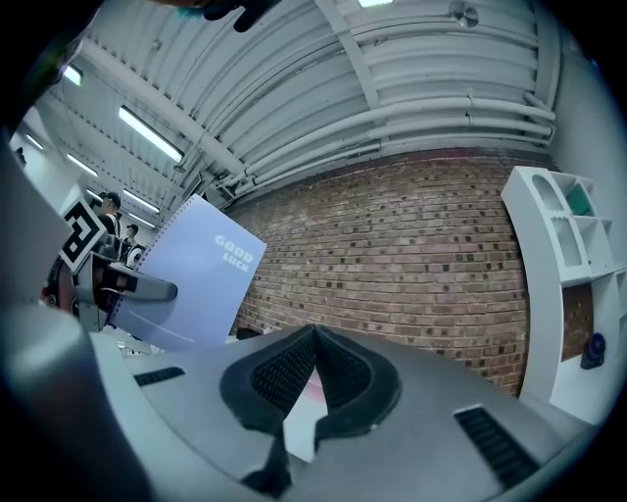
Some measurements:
Input: How much farther off is the point at (267, 223) than the point at (186, 237) (cm)? Answer in JSON.
Output: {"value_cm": 149.1}
Input: How much farther off is the point at (346, 222) than the point at (195, 198) (cm)? Answer in JSON.
Output: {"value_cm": 92.7}
Input: What distance is the point at (242, 277) from the camera at (cm)? Answer in JSON.
Output: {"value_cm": 25.1}
Input: Please tell me the depth of the point at (212, 261) as seen from the camera. Answer in cm. Answer in JSON.
Output: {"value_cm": 22.2}
Input: What's the z-distance of the point at (212, 279) from the camera (cm)? Answer in JSON.
Output: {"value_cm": 21.7}
Input: distance the point at (242, 277) and the point at (186, 237)
Answer in cm. Answer in JSON.
Output: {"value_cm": 11.9}
